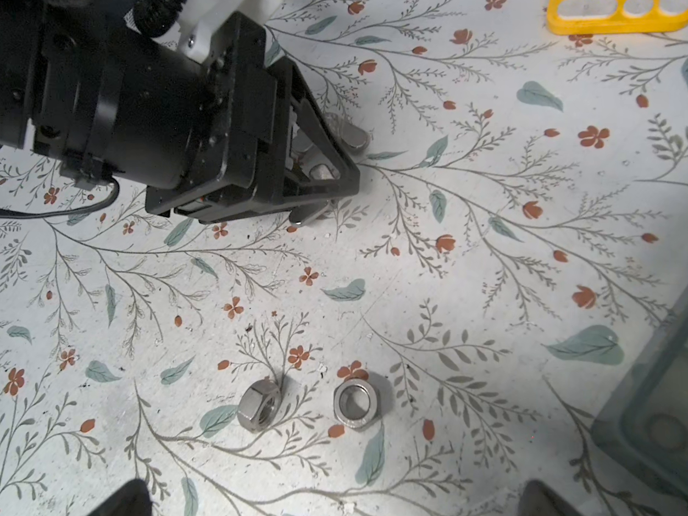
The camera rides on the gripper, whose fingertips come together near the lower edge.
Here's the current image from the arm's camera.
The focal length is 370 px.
> How far in front of the tool tip does the silver nut at (257, 408) sit along the gripper's axis, ignoring sideways offset? Use a full sentence.
The remaining forward travel before the fingers are even with the silver nut at (257, 408) is 86 millimetres.
> Does the yellow calculator appear on the left or right relative to the tool tip? Use a full sentence.
To center on the yellow calculator, the arm must translate right.
> Tell me which way, left or right, the TCP should go for the silver nut at (257, 408). Use a full sentence.
With respect to the fingers, the silver nut at (257, 408) is located on the left.
> Along the approach axis, how far is the yellow calculator ahead of the jaws? Use a full sentence.
The gripper's remaining advance to be level with the yellow calculator is 241 millimetres.
